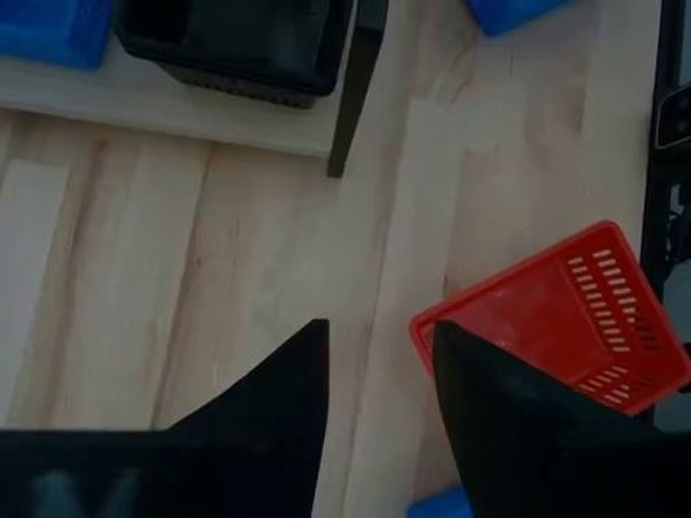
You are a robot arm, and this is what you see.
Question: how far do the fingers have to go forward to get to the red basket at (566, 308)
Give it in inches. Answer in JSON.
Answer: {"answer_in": 8.6}

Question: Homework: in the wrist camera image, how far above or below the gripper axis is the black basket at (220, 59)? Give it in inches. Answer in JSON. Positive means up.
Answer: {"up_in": 2.9}

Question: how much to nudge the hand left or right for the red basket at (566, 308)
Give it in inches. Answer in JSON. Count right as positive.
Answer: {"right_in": 6.1}

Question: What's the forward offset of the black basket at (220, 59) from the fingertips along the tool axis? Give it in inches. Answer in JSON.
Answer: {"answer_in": 6.4}

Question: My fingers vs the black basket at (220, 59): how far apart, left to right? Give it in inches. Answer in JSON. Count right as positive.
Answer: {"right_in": -2.9}

